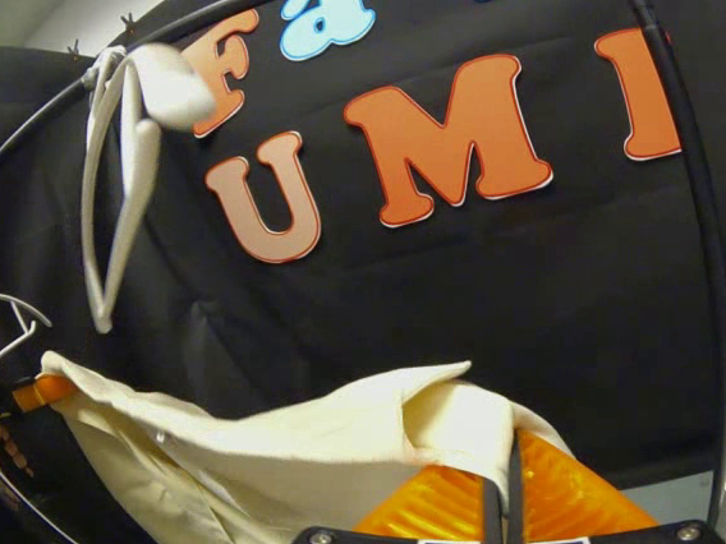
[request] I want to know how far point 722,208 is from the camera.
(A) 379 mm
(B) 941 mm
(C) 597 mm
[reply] C
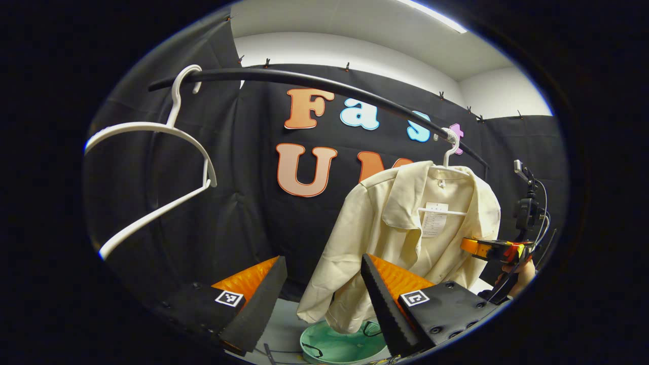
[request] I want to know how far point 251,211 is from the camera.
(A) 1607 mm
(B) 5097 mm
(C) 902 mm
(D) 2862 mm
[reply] C
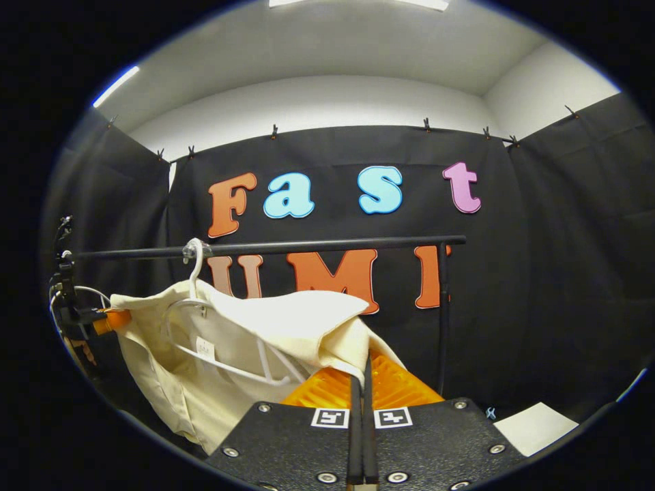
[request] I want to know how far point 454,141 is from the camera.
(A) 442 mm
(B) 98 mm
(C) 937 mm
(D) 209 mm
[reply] C
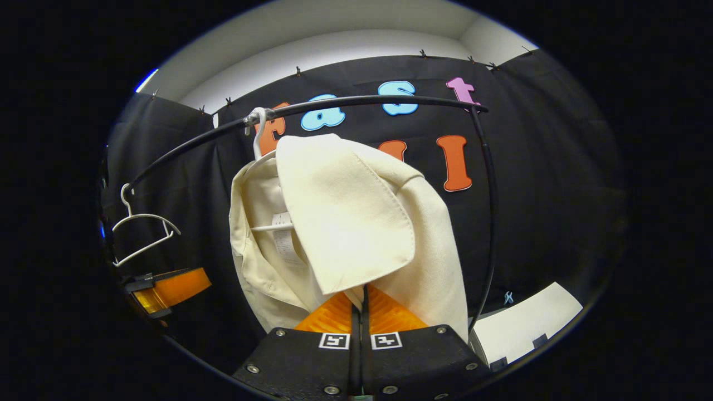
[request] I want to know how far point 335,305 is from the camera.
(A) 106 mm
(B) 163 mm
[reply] A
